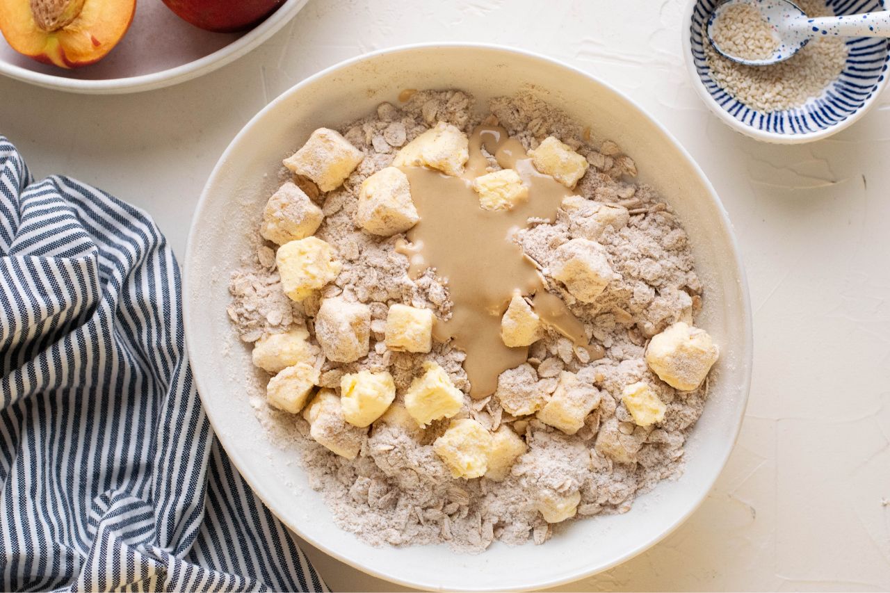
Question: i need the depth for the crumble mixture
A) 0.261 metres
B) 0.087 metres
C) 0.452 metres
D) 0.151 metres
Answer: C

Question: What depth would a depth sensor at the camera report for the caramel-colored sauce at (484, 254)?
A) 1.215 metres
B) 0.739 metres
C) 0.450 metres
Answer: C

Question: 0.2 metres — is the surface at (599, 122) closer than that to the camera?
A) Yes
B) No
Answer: B

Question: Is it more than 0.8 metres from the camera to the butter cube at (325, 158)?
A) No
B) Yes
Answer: A

